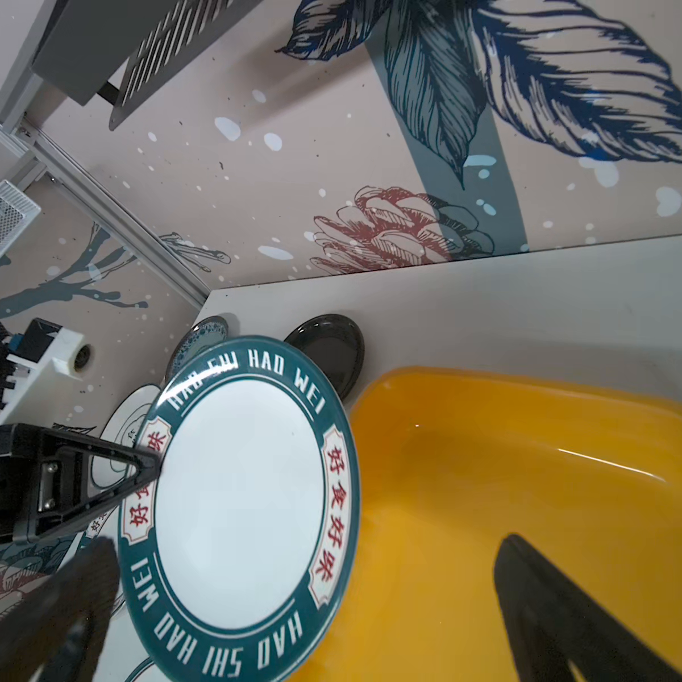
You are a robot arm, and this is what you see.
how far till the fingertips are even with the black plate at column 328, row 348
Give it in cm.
about 38.4 centimetres
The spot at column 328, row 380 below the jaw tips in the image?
no
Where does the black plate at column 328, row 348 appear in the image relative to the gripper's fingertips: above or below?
above
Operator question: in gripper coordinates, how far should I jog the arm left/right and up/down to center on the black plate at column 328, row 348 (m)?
right by 0.026 metres, down by 0.150 metres
